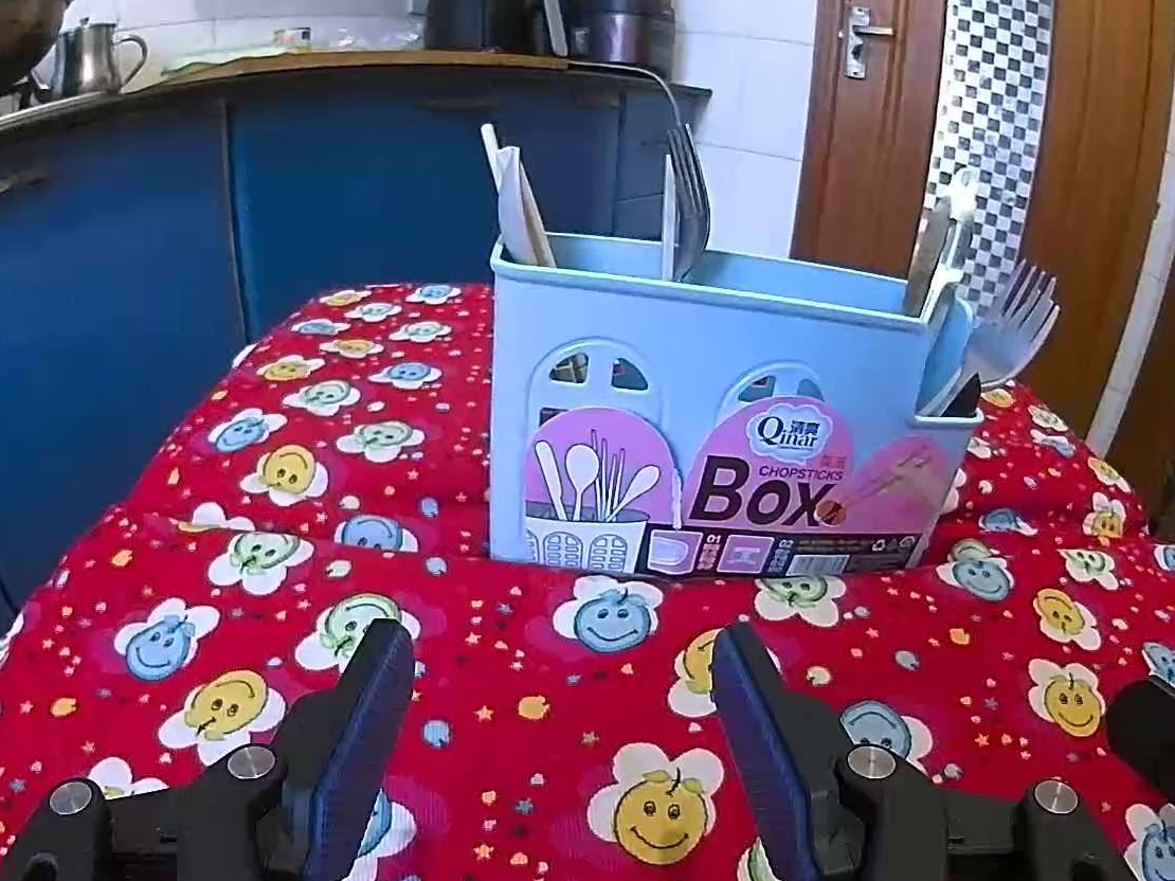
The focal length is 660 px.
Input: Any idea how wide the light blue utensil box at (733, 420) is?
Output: 12.6 cm
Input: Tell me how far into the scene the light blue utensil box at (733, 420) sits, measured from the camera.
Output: 20.7 cm
